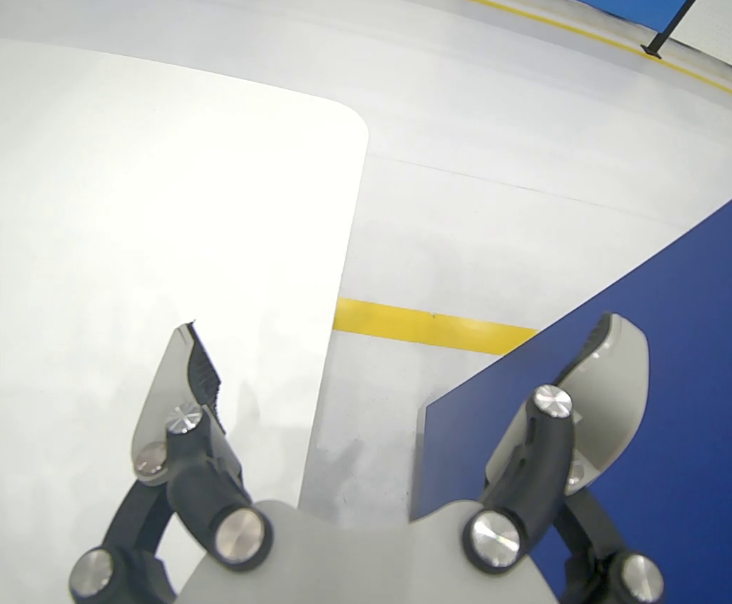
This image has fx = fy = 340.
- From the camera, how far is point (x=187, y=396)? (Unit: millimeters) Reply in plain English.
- From the lens, point (x=187, y=396) is about 93 mm away.
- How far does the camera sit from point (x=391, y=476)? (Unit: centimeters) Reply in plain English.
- Point (x=391, y=476) lies at roughly 77.4 cm from the camera.
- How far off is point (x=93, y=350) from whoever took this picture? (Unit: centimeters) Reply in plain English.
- The range from the camera to point (x=93, y=350) is 20.6 cm.
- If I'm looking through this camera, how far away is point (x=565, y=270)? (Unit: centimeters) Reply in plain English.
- From where the picture was taken, point (x=565, y=270) is about 111.0 cm away.
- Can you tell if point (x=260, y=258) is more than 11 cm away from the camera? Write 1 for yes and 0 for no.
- 1
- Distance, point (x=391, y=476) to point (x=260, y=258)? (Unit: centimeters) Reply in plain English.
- Between point (x=391, y=476) and point (x=260, y=258), the distance is 69.4 cm.
